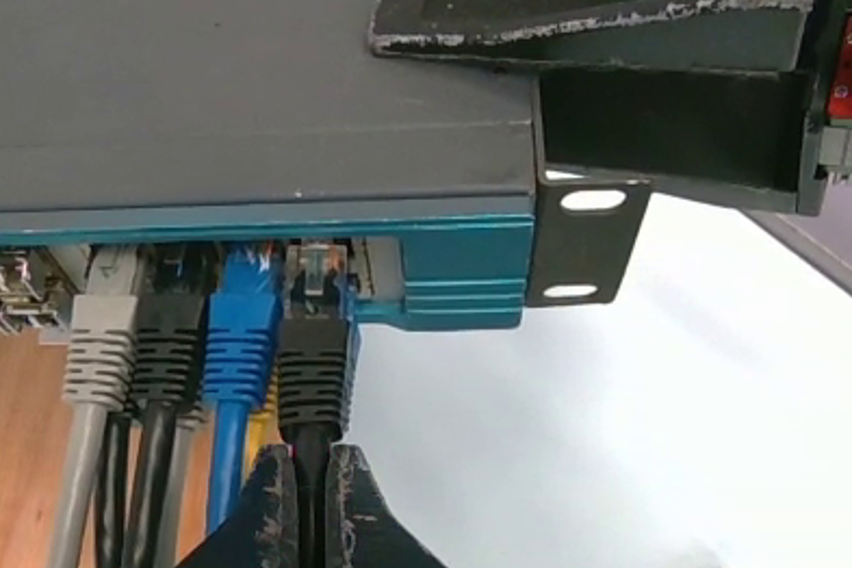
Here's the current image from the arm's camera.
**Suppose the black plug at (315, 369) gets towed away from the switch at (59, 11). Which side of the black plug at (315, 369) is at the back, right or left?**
Left

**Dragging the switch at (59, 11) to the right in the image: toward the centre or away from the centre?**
Toward the centre

